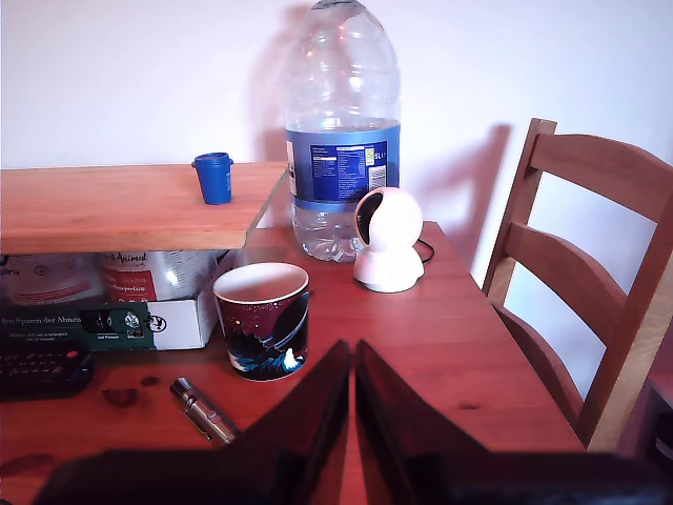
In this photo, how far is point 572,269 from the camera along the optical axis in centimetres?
63.3

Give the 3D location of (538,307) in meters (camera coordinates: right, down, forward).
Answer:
(0.384, 0.109, 0.940)

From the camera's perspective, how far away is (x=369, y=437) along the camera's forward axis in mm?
100

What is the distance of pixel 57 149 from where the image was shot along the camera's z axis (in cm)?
76.8

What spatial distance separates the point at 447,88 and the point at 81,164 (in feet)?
1.967

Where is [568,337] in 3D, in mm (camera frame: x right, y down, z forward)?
(458, 173, 977)

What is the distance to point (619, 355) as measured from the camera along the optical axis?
1.643ft

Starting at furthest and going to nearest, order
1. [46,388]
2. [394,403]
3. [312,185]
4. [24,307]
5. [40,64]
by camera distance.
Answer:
[40,64]
[312,185]
[24,307]
[46,388]
[394,403]

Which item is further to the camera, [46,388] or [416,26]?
[416,26]

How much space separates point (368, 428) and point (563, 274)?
2.038 feet

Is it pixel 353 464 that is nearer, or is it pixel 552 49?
pixel 353 464

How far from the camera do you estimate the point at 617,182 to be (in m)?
0.577

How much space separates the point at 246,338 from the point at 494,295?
0.543 metres

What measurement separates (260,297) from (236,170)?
0.208 metres

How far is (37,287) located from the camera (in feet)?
1.524

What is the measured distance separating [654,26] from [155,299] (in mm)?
815

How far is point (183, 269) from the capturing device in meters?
0.477

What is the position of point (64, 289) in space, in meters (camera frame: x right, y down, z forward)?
(-0.270, 0.036, 0.467)

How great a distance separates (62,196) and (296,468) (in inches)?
21.13

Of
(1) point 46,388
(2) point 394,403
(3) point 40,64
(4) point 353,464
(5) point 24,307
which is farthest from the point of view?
(3) point 40,64

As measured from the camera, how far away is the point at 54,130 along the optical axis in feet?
2.481

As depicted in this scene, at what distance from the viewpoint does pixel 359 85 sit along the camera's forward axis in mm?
635

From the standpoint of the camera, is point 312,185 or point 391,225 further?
point 312,185
